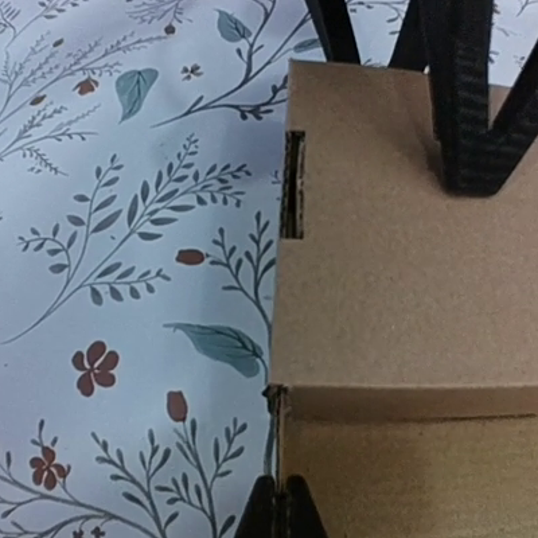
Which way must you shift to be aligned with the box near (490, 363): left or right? right
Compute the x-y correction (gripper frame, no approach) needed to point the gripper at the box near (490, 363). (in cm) right: 4.4, up: 3.0
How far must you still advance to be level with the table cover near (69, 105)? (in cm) 13.3
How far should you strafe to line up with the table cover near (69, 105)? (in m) left: 0.095
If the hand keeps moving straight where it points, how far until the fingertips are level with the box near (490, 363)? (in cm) 0.8
